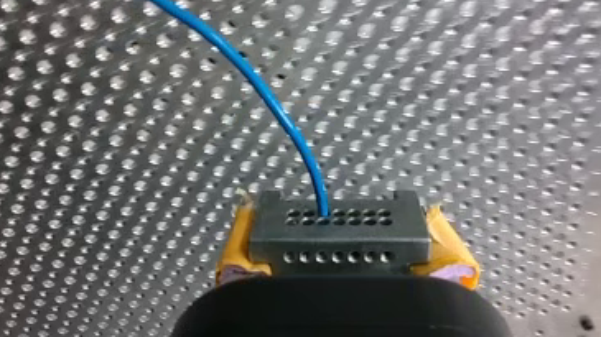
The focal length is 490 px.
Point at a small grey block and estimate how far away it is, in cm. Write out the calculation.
Pixel: (341, 230)
Edge pixels: (249, 233), (428, 233)
Apparent size = 428 - 249 = 179 px
Physical size ≈ 4.0 cm
Distance from the camera = focal length · physical size / apparent size = 490 · 4.0 / 179 = 10.9 cm
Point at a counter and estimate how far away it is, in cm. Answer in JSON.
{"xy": [489, 107], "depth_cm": 33.0}
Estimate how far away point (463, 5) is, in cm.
28.9
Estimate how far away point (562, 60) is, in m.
0.309
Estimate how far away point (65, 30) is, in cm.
29.9
